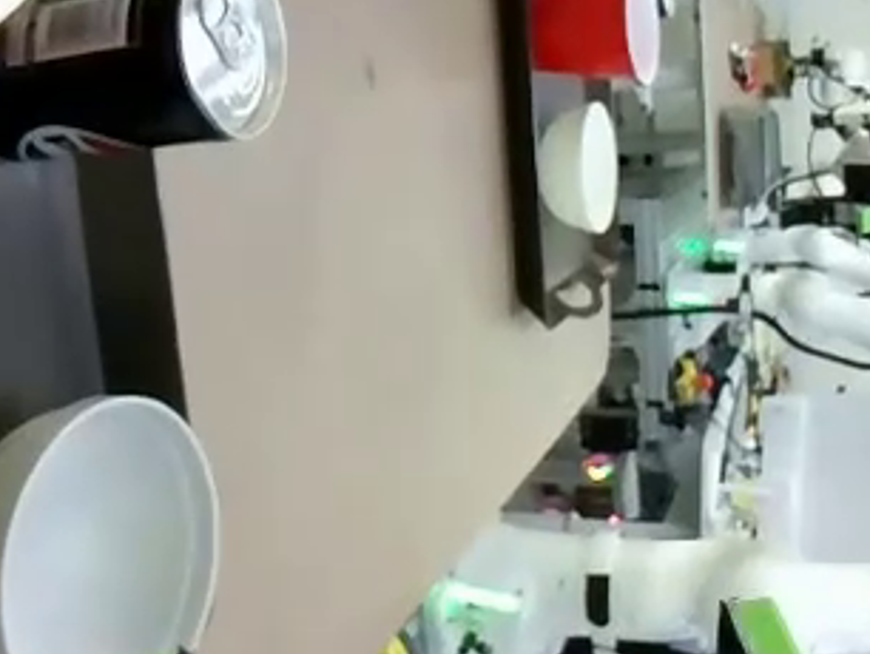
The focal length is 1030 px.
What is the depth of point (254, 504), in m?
0.521
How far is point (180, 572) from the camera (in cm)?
39.4
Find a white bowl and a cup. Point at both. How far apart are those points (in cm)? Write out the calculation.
White bowl: at (578, 152), depth ≈ 90.7 cm
Cup: at (598, 29), depth ≈ 88.8 cm
Offset across the image ≈ 10.9 cm
Depth offset = 90.7 - 88.8 = 1.9 cm
Distance = √(offset across the image² + depth offset²) = √(10.9² + 1.9²) = 11.1 cm
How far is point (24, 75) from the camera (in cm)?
28.5
